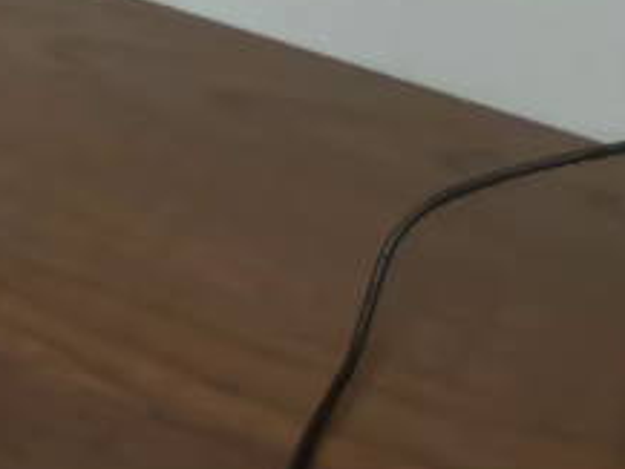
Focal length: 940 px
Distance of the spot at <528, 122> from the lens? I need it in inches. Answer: Depth: 23.5 in.
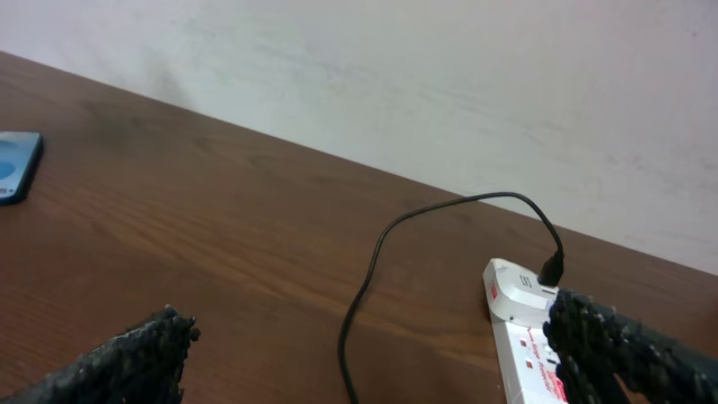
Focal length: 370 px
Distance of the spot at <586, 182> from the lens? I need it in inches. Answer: Depth: 22.4 in.
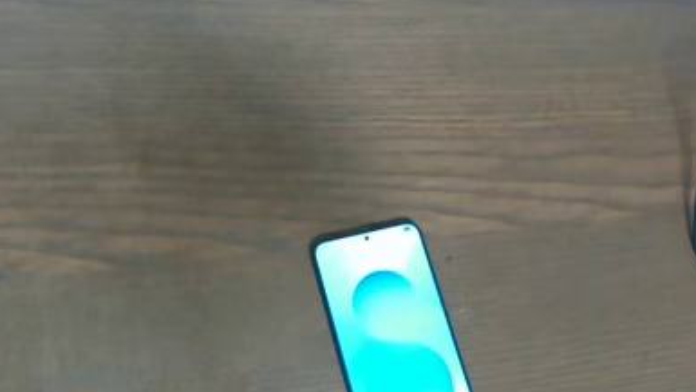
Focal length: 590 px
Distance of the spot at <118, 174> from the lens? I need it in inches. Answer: Depth: 14.6 in.
